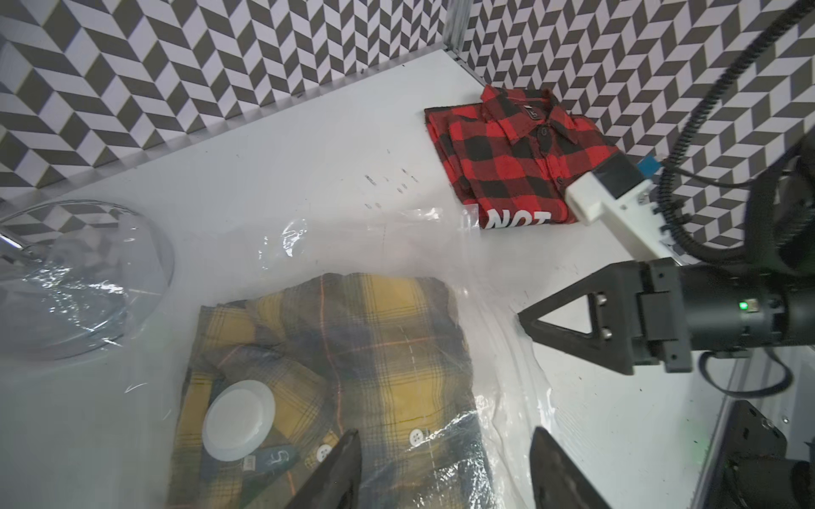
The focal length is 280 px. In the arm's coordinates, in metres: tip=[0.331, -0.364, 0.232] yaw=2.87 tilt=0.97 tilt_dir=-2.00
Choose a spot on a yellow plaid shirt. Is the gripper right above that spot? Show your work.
Yellow plaid shirt: pixel (353, 343)
Going straight down, the gripper lands at: (382, 425)
Gap right in the image ~ -0.027 m
Gap up in the image ~ 0.056 m
Image right, in the arm's axes = (cos(yaw), sin(yaw)) = (cos(2.87), sin(2.87)) = (-0.963, 0.268)
Image up, in the arm's axes = (-sin(yaw), cos(yaw)) = (-0.268, -0.963)
Move = gap right * image right + gap up * image up = -0.027 * (-0.963, 0.268) + 0.056 * (-0.268, -0.963) = (0.011, -0.061) m
Target = tip + move = (0.331, -0.364) + (0.011, -0.061) = (0.342, -0.425) m
Length of the move = sqrt(0.011**2 + (-0.061)**2) = 0.062 m
Lined up (within 0.02 m)? 0.062 >= 0.02, so no
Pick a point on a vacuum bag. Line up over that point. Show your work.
Vacuum bag: pixel (503, 365)
Going straight down, the gripper lands at: (382, 425)
Gap right in the image ~ 0.143 m
Gap up in the image ~ 0.056 m
Image right, in the arm's axes = (cos(yaw), sin(yaw)) = (cos(2.87), sin(2.87)) = (-0.963, 0.268)
Image up, in the arm's axes = (-sin(yaw), cos(yaw)) = (-0.268, -0.963)
Move = gap right * image right + gap up * image up = 0.143 * (-0.963, 0.268) + 0.056 * (-0.268, -0.963) = (-0.153, -0.016) m
Target = tip + move = (0.331, -0.364) + (-0.153, -0.016) = (0.178, -0.380) m
Length of the move = sqrt((-0.153)**2 + (-0.016)**2) = 0.154 m
Lined up to begin with (within 0.02 m)? 0.154 >= 0.02, so no
